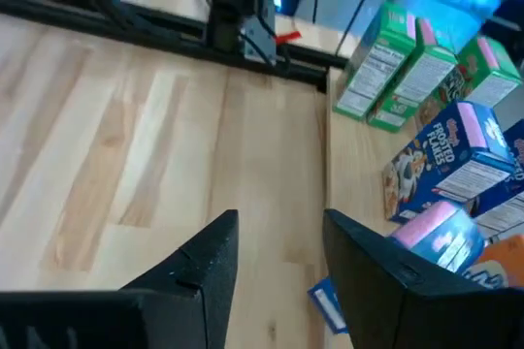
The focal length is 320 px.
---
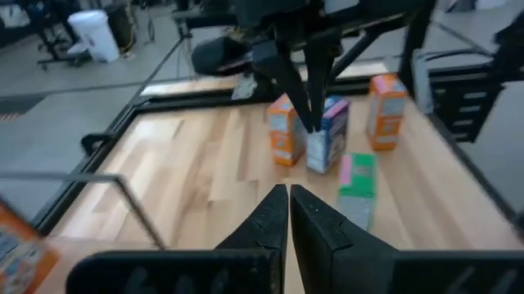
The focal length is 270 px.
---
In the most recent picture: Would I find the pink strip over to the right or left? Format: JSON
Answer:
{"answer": "right"}
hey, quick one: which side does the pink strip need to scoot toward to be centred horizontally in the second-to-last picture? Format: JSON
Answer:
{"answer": "left"}
